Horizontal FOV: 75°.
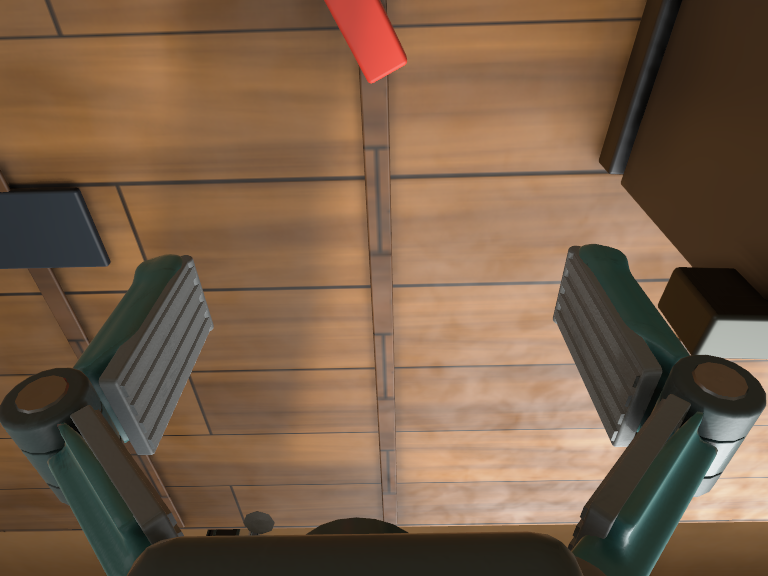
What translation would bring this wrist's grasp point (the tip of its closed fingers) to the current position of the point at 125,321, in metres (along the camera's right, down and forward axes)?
(-0.055, 0.008, -0.029)

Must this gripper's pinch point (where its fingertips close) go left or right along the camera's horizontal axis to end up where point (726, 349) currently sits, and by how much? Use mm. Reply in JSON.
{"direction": "right", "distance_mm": 119}

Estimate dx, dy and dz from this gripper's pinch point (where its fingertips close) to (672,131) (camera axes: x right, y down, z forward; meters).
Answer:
(0.132, -0.071, 0.092)

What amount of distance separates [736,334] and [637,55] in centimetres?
15.2

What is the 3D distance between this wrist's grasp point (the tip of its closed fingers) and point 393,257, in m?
0.194

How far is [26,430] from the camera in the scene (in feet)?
0.282

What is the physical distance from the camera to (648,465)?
0.254ft

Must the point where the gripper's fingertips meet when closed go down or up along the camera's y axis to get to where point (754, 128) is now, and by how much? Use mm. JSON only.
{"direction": "up", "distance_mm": 56}

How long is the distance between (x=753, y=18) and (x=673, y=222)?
3.21 inches

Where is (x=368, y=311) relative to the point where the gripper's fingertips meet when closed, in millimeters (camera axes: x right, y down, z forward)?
(-10, 17, 220)

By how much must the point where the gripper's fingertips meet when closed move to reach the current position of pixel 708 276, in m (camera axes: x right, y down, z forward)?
(0.119, -0.004, 0.045)

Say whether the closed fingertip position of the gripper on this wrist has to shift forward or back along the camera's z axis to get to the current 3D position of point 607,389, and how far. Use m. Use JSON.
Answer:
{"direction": "back", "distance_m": 0.029}

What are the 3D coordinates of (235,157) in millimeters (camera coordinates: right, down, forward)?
(-85, -75, 288)

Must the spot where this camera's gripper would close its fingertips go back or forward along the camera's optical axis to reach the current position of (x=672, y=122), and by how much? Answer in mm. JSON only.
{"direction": "forward", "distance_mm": 92}

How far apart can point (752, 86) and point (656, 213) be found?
70mm

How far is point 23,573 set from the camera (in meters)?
2.188

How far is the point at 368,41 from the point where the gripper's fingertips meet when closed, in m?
0.131

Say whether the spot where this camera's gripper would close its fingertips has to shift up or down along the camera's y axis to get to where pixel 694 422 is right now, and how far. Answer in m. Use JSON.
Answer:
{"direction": "down", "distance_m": 0.023}

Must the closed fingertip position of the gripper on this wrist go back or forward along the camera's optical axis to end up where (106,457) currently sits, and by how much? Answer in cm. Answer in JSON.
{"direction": "back", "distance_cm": 5.5}

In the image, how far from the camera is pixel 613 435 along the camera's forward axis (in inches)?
4.15
